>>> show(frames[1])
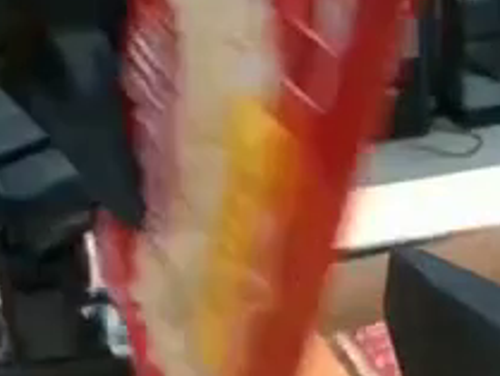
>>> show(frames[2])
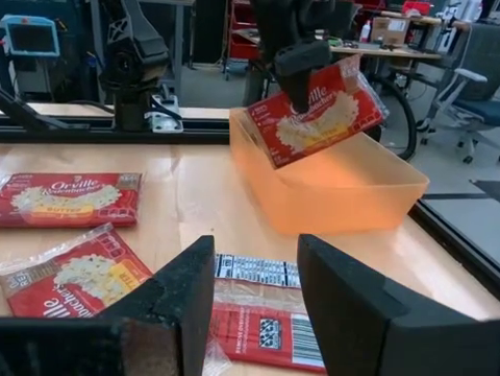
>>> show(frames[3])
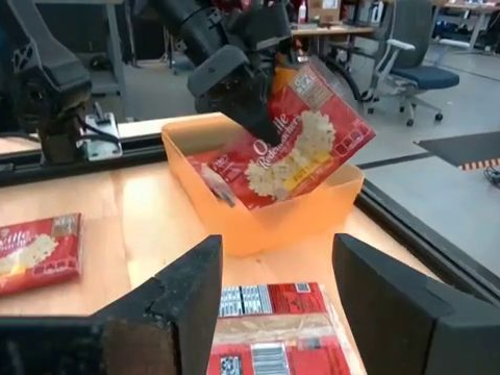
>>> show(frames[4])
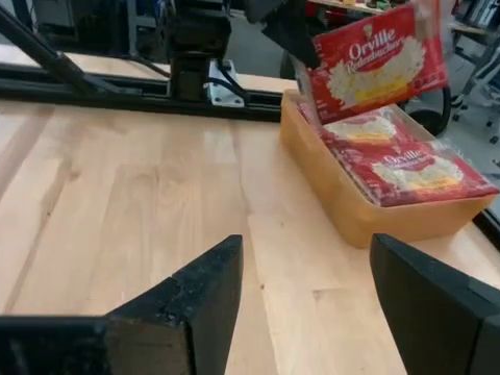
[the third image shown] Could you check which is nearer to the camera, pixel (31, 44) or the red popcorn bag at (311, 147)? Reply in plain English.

It looks like the red popcorn bag at (311, 147) is nearer.

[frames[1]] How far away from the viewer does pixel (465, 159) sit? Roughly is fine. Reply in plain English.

Looks like 256cm.

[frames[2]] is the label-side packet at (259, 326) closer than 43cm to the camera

yes

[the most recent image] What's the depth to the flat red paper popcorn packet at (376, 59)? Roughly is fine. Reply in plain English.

36cm, roughly.

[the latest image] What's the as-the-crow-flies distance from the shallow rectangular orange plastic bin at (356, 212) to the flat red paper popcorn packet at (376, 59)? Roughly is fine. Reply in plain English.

~17cm

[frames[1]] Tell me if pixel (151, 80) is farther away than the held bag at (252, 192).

yes

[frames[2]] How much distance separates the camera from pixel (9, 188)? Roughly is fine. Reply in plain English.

I'd say 36cm.

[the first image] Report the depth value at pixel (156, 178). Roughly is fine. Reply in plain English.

The camera is 20cm from pixel (156, 178).

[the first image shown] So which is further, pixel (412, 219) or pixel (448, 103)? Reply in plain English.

That would be pixel (448, 103).

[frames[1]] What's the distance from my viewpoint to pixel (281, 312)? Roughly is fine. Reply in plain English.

16cm, roughly.

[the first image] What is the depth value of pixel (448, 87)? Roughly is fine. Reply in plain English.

It's about 276cm away.

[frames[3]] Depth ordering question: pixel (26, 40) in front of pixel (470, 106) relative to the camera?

yes

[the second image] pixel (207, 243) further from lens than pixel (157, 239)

no

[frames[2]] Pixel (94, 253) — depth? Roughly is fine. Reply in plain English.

Close to 29cm.

